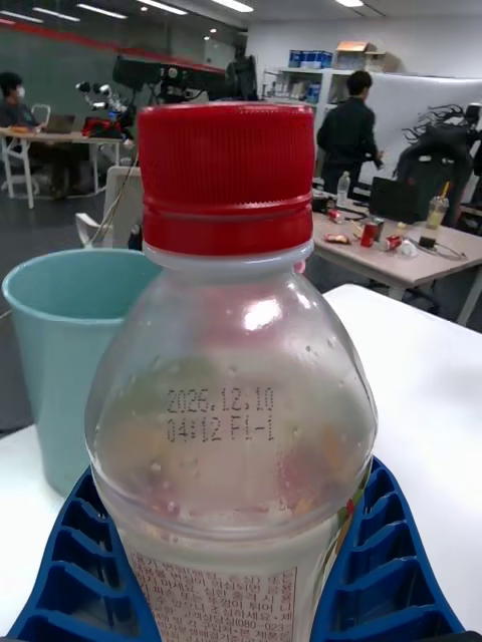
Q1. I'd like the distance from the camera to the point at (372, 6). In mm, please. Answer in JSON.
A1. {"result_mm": 5790}

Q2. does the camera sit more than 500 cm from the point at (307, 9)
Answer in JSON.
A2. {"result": true}

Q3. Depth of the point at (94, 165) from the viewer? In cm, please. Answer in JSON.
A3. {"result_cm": 498.5}

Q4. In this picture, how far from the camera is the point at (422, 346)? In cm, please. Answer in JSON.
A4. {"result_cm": 77.8}

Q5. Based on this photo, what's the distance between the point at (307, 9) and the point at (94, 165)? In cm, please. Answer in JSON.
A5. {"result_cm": 439.3}

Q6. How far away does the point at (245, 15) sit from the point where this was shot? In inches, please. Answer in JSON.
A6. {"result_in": 271.5}

